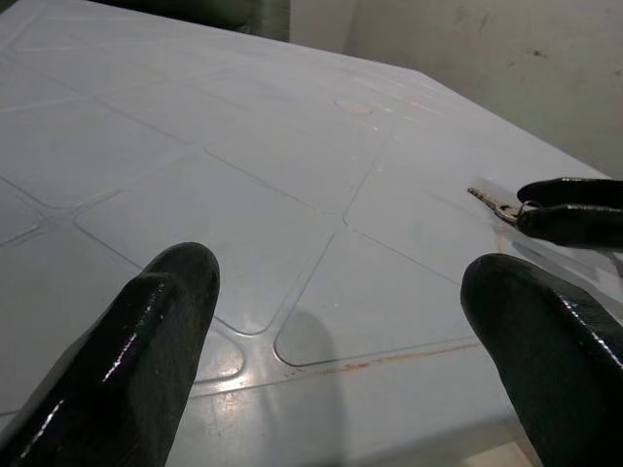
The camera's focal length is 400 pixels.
Could you figure out which of the surface at (583, 349) and the keys @ (492, 203) is farther away? keys @ (492, 203)
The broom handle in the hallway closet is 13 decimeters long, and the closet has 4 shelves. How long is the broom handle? The broom handle is 13 decimeters long.
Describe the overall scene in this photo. A pale, slightly stained plastic surface with a pattern of grooves fills most of the view, with a plain wall behind it. Two dark gripper fingers reach in from the bottom corners. At the right, another pair of dark, glossy tips is next to a small metal key.
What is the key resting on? The key is on a pale plastic surface with grooved lines.
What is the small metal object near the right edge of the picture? It is a key.
